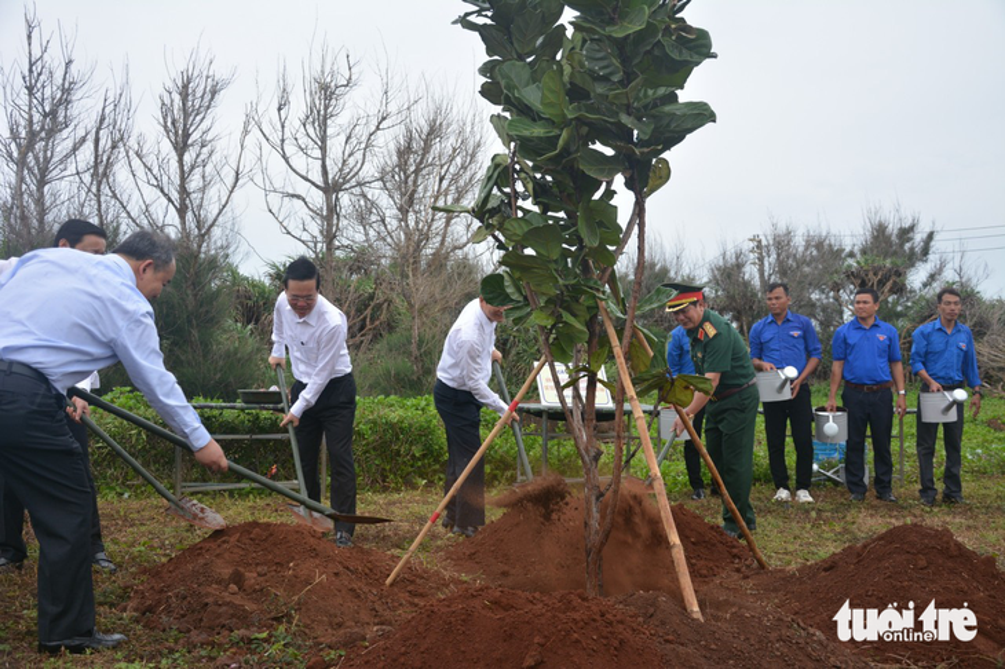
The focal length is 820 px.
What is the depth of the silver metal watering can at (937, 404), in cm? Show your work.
Edge pixels: (918, 407), (956, 407)
Actual size ≈ 34.6 cm
Size in the image = 956 − 918 = 38 px
Distance from the camera = focal length × actual size ÷ size in the image = 820 × 34.6 ÷ 38 = 746.6 cm
